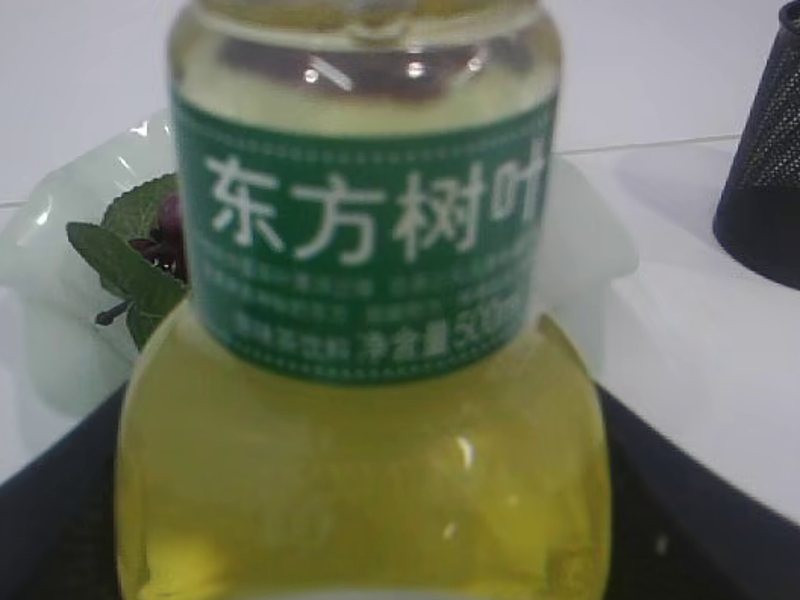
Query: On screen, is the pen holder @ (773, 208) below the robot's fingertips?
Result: no
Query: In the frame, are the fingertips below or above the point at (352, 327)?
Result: below
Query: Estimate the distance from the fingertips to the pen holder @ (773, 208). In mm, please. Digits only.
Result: 268
